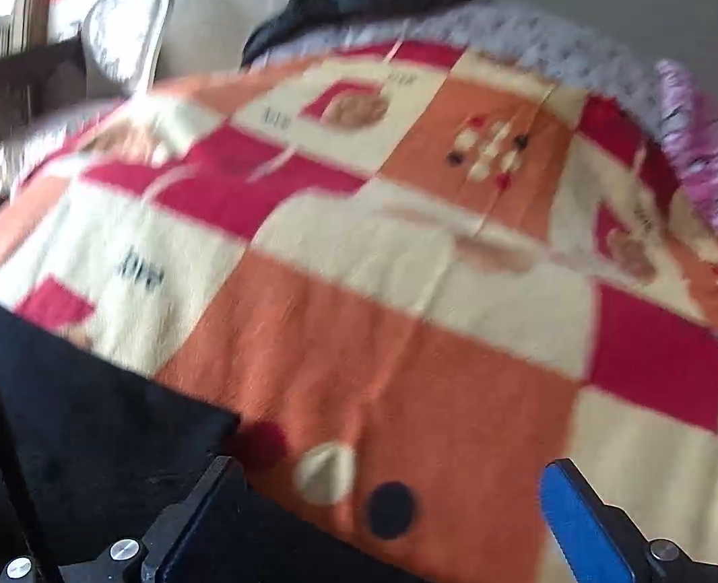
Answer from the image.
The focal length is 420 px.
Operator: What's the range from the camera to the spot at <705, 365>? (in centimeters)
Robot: 22.5 centimeters from the camera.
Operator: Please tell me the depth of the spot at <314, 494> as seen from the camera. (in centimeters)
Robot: Around 18.1 centimeters.
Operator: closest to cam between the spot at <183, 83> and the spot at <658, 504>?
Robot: The spot at <658, 504>, it seems.
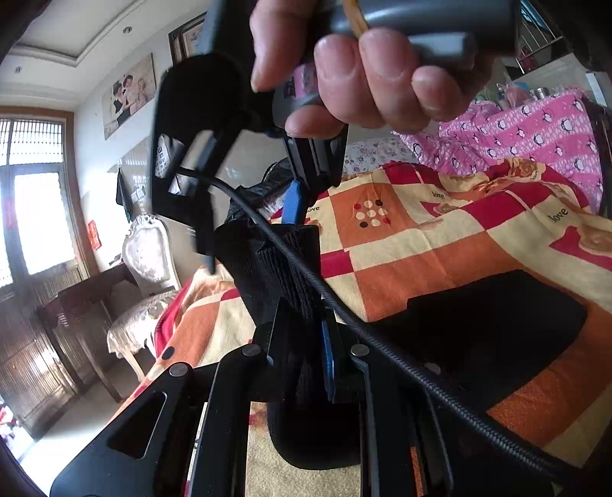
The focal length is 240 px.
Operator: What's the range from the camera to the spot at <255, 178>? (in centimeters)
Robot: 137.0 centimeters from the camera.
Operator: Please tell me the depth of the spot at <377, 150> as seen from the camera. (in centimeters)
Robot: Around 103.2 centimeters.
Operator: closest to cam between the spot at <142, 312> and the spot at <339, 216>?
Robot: The spot at <339, 216>, it seems.
